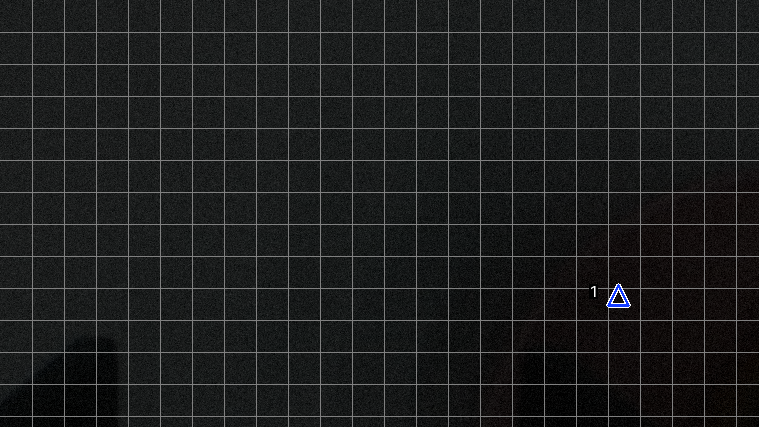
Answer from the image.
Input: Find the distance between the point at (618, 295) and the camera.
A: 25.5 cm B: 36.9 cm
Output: A
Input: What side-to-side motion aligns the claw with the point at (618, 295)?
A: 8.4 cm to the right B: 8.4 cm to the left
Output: A
